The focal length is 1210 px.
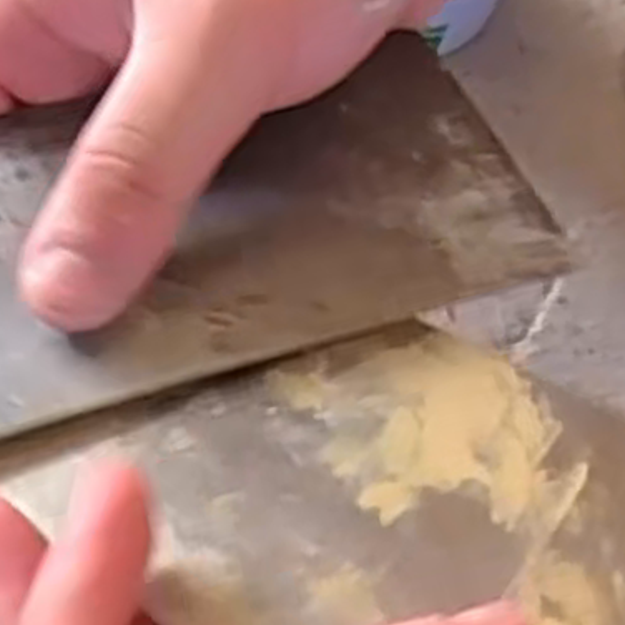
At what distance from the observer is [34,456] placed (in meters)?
0.202

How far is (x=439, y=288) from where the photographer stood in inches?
8.97

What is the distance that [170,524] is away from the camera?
19.3cm

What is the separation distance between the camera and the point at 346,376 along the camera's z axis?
0.213 metres

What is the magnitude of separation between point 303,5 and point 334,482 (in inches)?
3.37

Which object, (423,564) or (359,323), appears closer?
(423,564)

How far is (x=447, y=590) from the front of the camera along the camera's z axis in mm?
183

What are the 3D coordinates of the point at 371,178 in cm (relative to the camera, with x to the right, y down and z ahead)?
(1.2, -2.7, 24.4)

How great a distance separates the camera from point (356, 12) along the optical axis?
224 mm

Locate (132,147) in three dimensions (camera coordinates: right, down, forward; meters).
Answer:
(-0.031, -0.029, 0.205)

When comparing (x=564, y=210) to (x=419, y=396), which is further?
(x=564, y=210)

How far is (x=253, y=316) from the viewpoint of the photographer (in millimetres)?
220

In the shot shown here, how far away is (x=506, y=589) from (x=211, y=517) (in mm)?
46

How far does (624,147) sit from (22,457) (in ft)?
2.188

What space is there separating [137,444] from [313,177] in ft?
0.230

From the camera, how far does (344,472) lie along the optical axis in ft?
0.652

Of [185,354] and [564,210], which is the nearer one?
[185,354]

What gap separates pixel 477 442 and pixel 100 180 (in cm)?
7.7

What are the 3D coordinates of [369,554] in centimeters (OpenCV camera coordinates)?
(0.9, 3.7, 18.8)

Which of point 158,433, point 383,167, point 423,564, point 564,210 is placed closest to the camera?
point 423,564

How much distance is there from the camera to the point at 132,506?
6.80 inches

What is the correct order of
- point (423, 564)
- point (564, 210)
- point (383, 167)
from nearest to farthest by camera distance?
1. point (423, 564)
2. point (383, 167)
3. point (564, 210)
